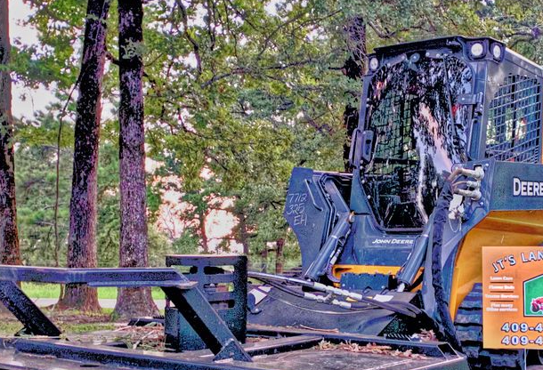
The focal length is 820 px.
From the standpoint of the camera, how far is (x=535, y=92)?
779cm

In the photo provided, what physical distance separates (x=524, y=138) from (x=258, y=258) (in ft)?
86.8

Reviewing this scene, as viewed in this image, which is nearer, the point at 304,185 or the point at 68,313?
the point at 304,185

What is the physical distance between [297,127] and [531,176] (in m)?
12.1

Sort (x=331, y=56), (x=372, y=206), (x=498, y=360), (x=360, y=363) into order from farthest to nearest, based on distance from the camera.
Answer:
1. (x=331, y=56)
2. (x=372, y=206)
3. (x=498, y=360)
4. (x=360, y=363)

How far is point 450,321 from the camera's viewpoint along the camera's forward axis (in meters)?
6.15

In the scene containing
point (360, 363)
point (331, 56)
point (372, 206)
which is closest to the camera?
point (360, 363)

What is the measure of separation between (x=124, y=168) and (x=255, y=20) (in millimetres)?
3569

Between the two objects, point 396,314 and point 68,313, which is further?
point 68,313

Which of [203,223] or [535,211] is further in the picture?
[203,223]

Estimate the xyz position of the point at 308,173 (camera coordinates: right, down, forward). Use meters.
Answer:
(0.37, -0.11, 8.10)

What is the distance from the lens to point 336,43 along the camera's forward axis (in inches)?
532

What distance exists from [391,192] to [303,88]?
19.4 feet

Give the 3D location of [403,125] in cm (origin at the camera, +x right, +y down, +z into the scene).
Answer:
(127, -57, 779)

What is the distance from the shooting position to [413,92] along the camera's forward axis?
776 centimetres

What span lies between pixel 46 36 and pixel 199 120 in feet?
11.1

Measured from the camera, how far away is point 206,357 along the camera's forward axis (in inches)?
201

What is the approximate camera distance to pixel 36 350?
224 inches

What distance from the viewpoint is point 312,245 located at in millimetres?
7785

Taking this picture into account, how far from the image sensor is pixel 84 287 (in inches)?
567

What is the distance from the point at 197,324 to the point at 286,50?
9.04 metres

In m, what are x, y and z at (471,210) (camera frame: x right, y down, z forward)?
(1.57, 0.20, 6.33)

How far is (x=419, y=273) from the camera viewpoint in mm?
6768
